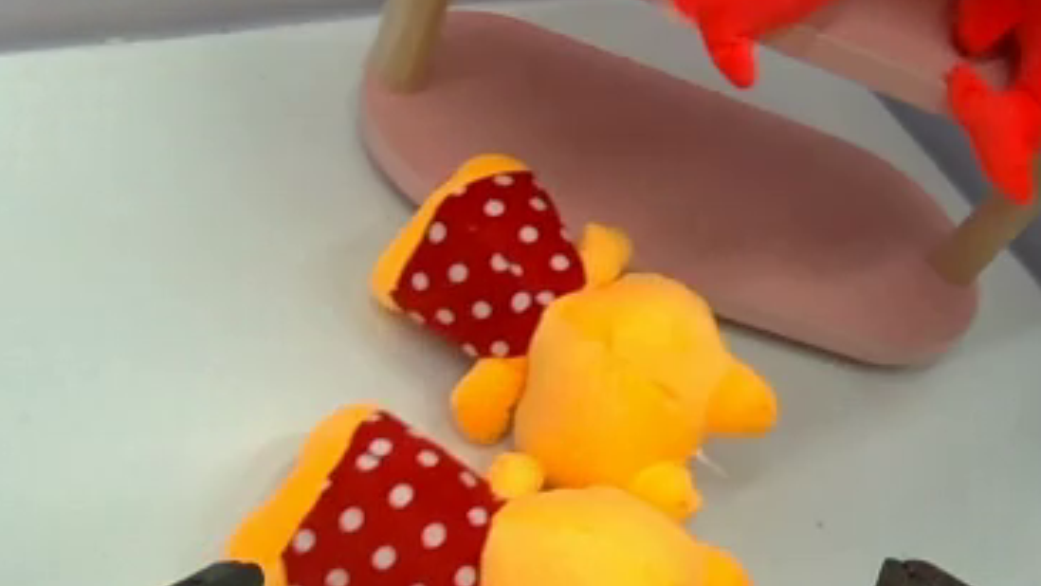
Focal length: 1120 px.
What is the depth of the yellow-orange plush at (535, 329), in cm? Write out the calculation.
Physical span ≈ 17.1 cm
Endpoints: (404, 227), (696, 454)
Apparent span = √((696 − 404)² + (454 − 227)²) = 370 px
Depth = focal length × physical span ÷ apparent span = 1120 × 17.1 ÷ 370 = 51.8 cm
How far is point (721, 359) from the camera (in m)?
0.507
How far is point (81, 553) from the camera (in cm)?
43.4
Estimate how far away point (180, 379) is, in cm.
49.2
